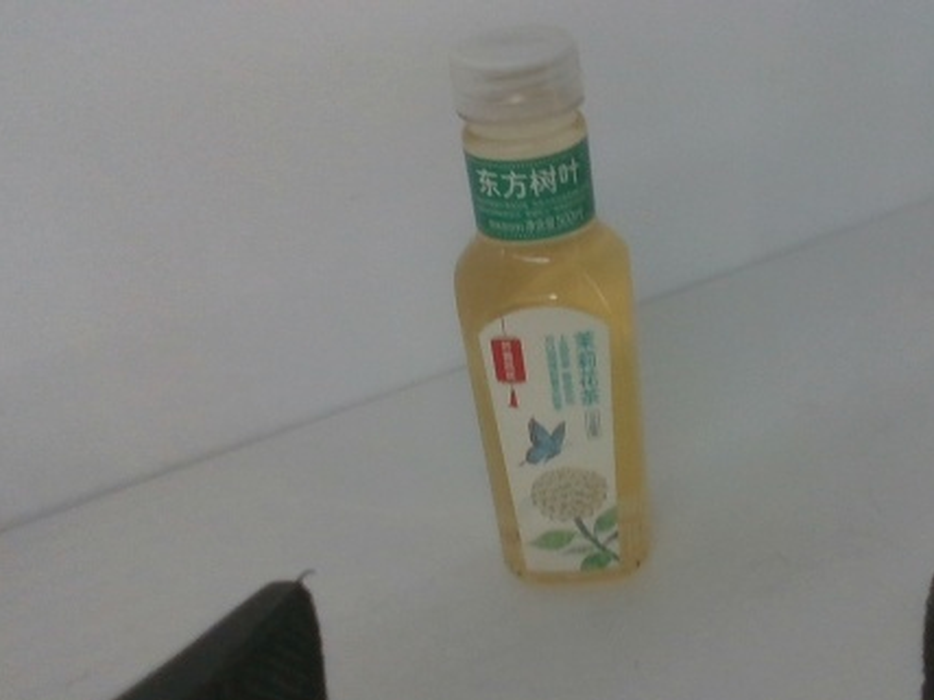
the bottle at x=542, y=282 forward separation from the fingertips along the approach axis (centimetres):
20.3
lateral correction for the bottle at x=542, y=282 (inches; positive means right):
-0.7
